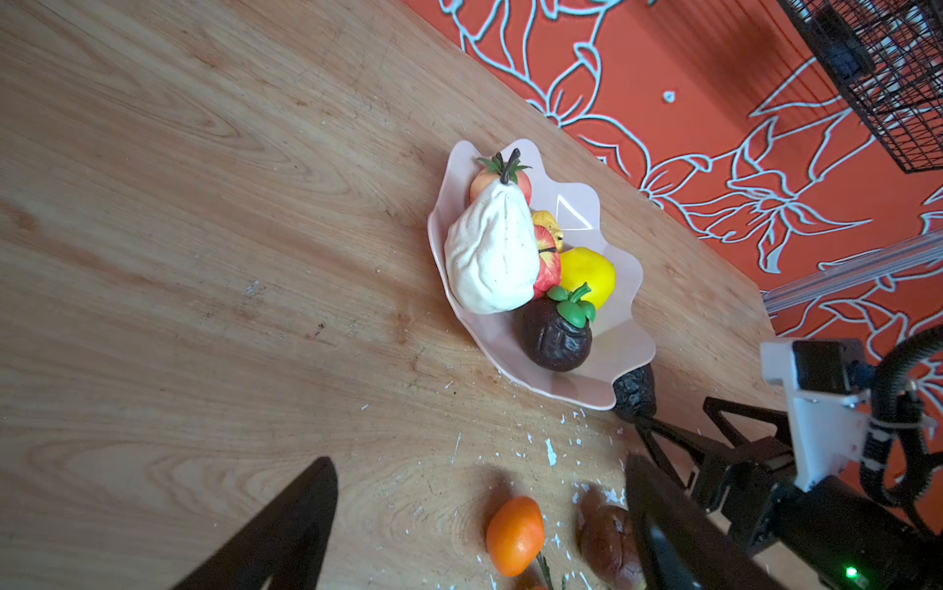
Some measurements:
Question: If I flick the fruit bowl @ x=624, y=347 sideways toward whichever left-or-right border of the image is closest, does it go right or left?
Answer: Right

Question: Sweeping right in the camera image, does the gripper travel away from or toward the lemon @ x=587, y=267?
Answer: Toward

Question: If this photo were mirrored side-to-side, on which side of centre would the fruit bowl @ x=624, y=347 be: left or right?
Answer: Left

